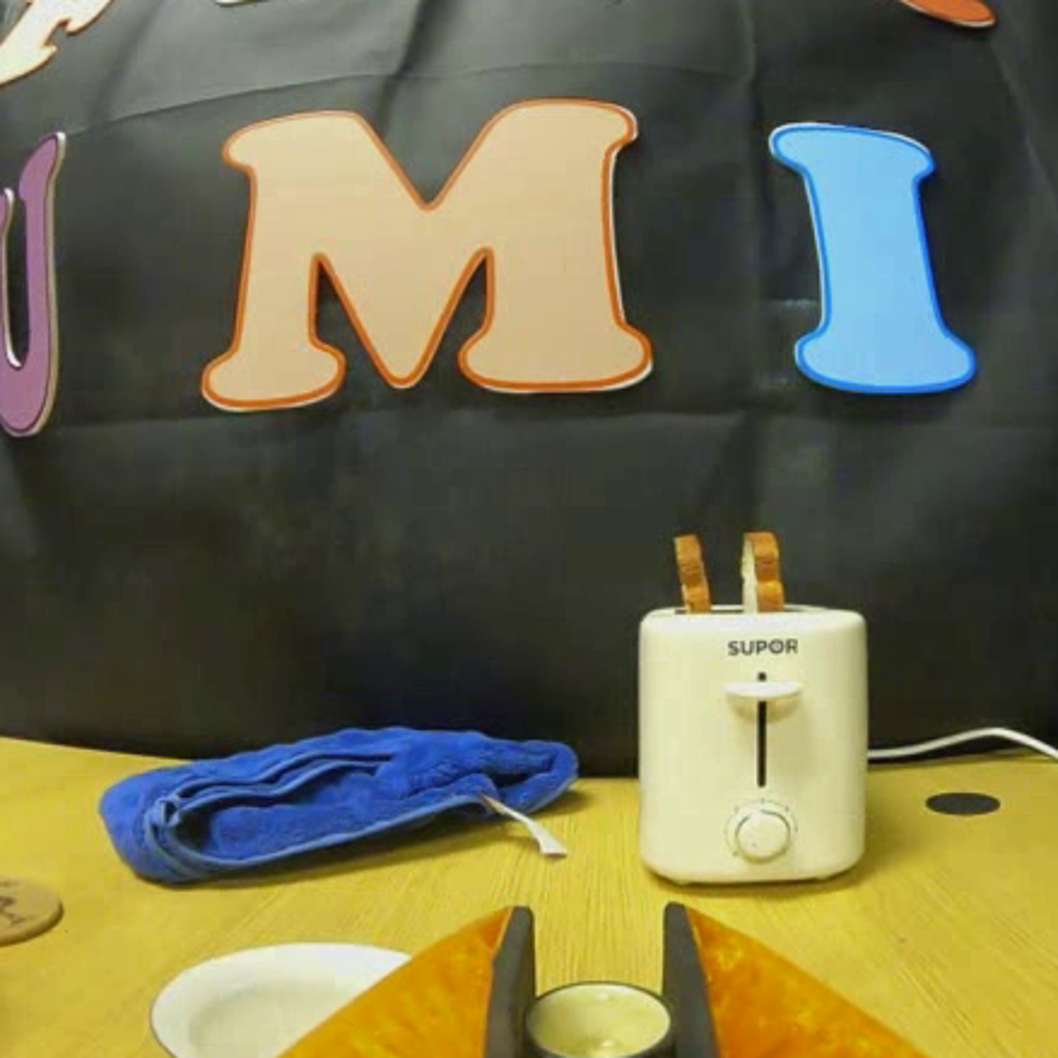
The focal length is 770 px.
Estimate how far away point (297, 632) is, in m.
0.672
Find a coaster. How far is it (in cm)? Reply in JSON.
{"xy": [20, 904], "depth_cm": 29.7}
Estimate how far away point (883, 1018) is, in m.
0.252
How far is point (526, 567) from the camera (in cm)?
66.7
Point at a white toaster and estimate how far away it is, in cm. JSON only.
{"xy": [750, 676], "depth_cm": 40.9}
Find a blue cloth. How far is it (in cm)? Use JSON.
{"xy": [213, 820], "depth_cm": 40.9}
